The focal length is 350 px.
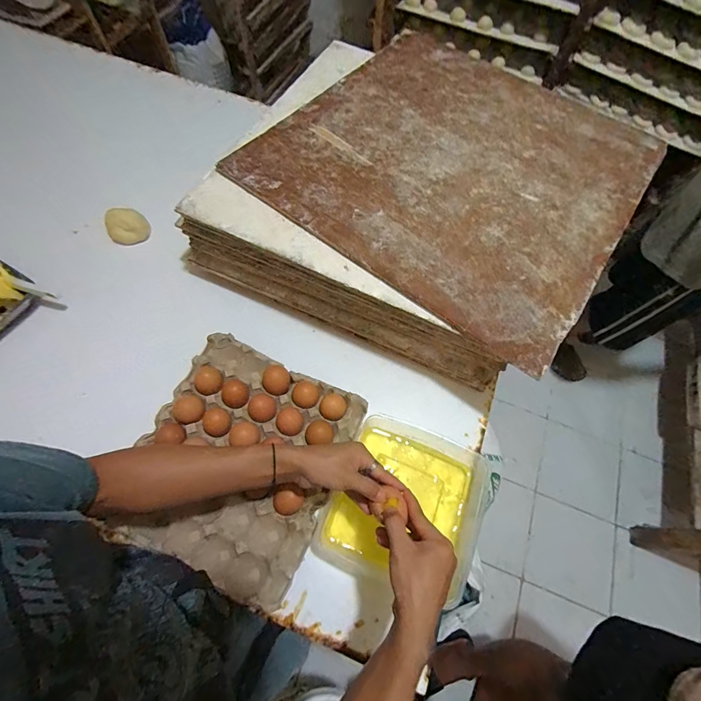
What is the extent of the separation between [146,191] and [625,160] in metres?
1.41

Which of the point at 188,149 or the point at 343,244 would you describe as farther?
the point at 188,149

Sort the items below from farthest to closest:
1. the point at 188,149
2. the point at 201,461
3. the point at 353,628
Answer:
the point at 188,149
the point at 353,628
the point at 201,461

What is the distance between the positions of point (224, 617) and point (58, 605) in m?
0.24

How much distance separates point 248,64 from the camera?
1.88 metres

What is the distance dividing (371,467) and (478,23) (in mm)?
1580

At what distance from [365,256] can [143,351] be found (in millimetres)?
717

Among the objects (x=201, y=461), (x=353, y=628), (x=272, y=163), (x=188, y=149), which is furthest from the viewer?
(x=188, y=149)

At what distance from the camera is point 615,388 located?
151.9 cm

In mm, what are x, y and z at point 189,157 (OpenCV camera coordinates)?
(-541, -649, 1192)

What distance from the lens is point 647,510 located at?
4.156 ft

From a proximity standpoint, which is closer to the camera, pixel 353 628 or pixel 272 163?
pixel 353 628

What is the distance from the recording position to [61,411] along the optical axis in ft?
2.95

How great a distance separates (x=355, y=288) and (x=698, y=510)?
1.40 meters

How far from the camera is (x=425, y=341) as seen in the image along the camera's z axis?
1.931ft

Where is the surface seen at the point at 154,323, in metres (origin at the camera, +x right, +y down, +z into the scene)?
(-0.515, -0.070, 0.933)

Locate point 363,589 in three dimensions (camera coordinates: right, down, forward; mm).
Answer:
(18, 332, 494)

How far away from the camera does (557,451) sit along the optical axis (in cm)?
145.2

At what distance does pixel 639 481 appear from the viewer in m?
1.32

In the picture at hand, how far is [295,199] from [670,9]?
138.5cm

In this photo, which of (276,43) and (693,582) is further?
(276,43)

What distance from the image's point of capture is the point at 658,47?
44.20 inches

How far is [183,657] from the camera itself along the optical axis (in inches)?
12.03
